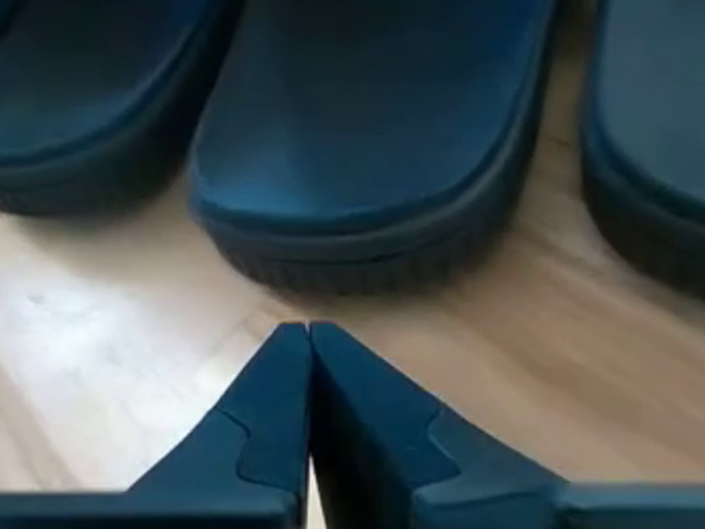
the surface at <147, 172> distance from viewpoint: 192 mm
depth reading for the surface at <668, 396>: 134 mm
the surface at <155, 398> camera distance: 159 mm
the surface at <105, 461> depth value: 153 mm
